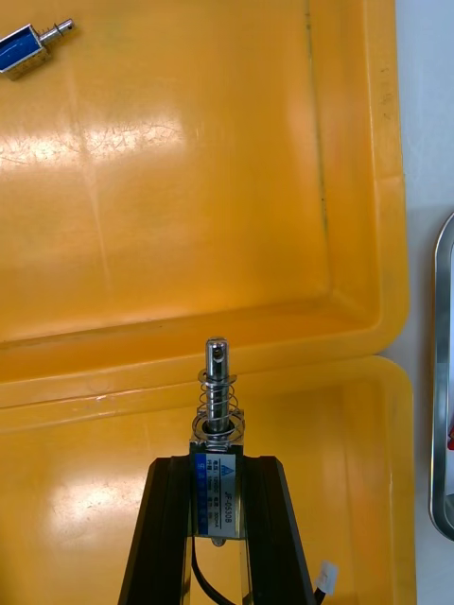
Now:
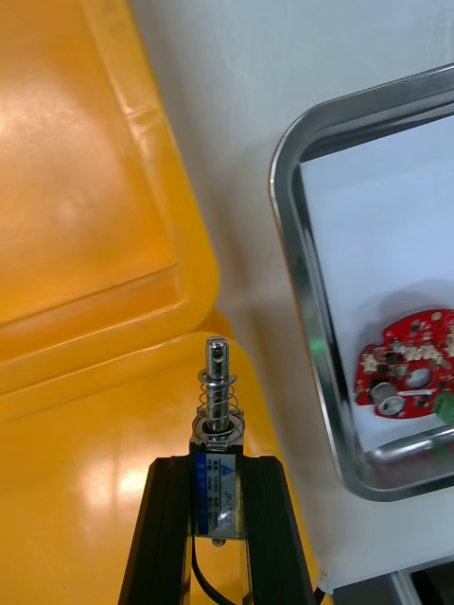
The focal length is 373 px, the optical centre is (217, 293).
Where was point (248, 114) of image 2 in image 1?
[414, 184]
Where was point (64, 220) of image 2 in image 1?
[244, 240]
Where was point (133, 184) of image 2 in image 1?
[309, 222]
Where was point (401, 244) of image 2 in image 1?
out of view
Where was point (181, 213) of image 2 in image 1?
[392, 257]
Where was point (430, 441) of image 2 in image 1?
out of view
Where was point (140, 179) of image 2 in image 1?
[316, 218]
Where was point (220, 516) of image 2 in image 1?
moved
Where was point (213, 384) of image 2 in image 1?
moved
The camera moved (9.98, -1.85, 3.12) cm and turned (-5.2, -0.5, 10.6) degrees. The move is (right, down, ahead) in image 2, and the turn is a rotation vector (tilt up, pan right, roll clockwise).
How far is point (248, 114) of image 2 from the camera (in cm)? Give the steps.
Match in image 1: (414, 184)
Lens distortion: small
Corrected for the turn = (414, 184) rotated by (5.2, 0.5, -10.6) degrees = (398, 109)
Shift in x = 398 - 248 = 150 px
Pixels from centre = 398 - 217 = 181 px
Depth = (focal length * move right - pixels from centre * move ahead) / shift = (373 * 9.98 - 181 * 3.12) / 150 = (3722.54 - 564.72) / 150 = 3157.82 / 150 = 21.1 cm
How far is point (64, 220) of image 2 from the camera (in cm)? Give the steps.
Match in image 1: (244, 240)
Lens distortion: small
Corrected for the turn = (244, 240) rotated by (5.2, 0.5, -10.6) degrees = (234, 201)
Shift in x = 234 - 64 = 170 px
Pixels from centre = 234 - 217 = 17 px
Depth = (focal length * move right - pixels from centre * move ahead) / shift = (373 * 9.98 - 17 * 3.12) / 170 = (3722.54 - 53.04) / 170 = 3669.5 / 170 = 21.6 cm
